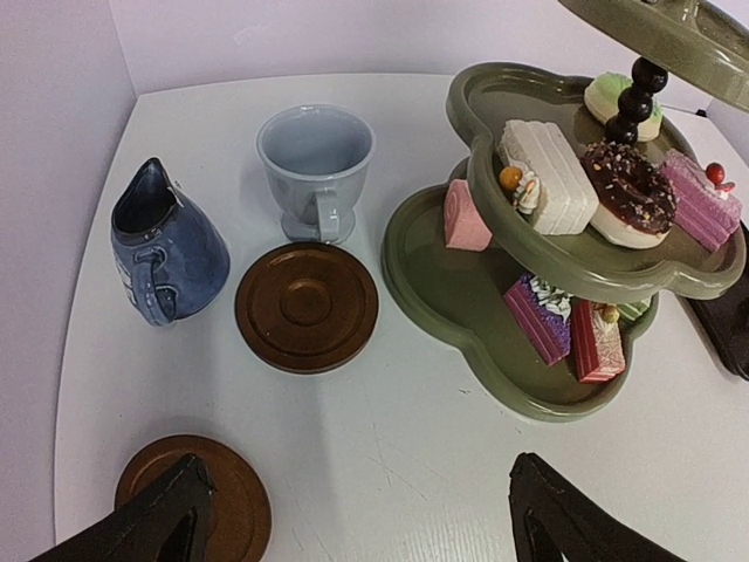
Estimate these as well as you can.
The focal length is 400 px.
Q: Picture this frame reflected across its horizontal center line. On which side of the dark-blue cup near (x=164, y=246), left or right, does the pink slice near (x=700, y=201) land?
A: right
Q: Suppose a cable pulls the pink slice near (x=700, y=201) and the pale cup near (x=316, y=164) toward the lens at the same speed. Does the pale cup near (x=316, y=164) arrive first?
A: no
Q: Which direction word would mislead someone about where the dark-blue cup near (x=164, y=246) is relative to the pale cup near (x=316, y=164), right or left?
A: right
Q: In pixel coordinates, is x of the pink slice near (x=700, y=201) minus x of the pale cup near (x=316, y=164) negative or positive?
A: positive
